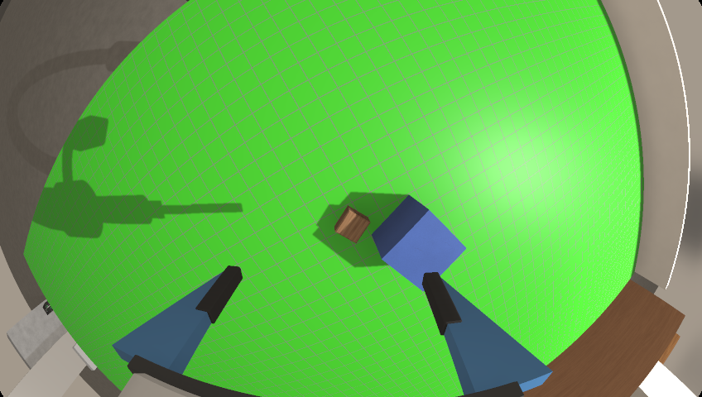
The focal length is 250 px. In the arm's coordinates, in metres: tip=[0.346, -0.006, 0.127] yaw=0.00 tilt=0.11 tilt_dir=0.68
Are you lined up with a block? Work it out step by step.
Block: at (352, 224)
Where the gripper would land: (330, 212)
Error right in the picture ≈ 0.017 m
Error up in the picture ≈ -0.005 m
Picture right, in the arm's axes = (cos(yaw), sin(yaw)) = (cos(0.00), sin(0.00)) = (1.000, 0.000)
Picture up, in the arm's axes = (-sin(yaw), cos(yaw)) = (0.000, 1.000)
Move = error right * picture right + error up * picture up = 0.017 * (1.000, 0.000) + (-0.005) * (0.000, 1.000) = (0.017, -0.005) m
Goal = tip + move = (0.346, -0.006) + (0.017, -0.005) = (0.363, -0.011) m
Length of the move = sqrt(0.017^2 + (-0.005)^2) = 0.018 m
Lined up (within 0.02 m)? 0.018 < 0.02, so yes
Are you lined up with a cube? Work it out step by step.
Cube: at (415, 241)
Where the gripper would land: (330, 212)
Error right in the picture ≈ 0.059 m
Error up in the picture ≈ -0.008 m
Picture right, in the arm's axes = (cos(yaw), sin(yaw)) = (cos(0.00), sin(0.00)) = (1.000, 0.000)
Picture up, in the arm's axes = (-sin(yaw), cos(yaw)) = (0.000, 1.000)
Move = error right * picture right + error up * picture up = 0.059 * (1.000, 0.000) + (-0.008) * (0.000, 1.000) = (0.059, -0.008) m
Goal = tip + move = (0.346, -0.006) + (0.059, -0.008) = (0.405, -0.014) m
Length of the move = sqrt(0.059^2 + (-0.008)^2) = 0.060 m
Lined up (within 0.02 m)? 0.060 >= 0.02, so no
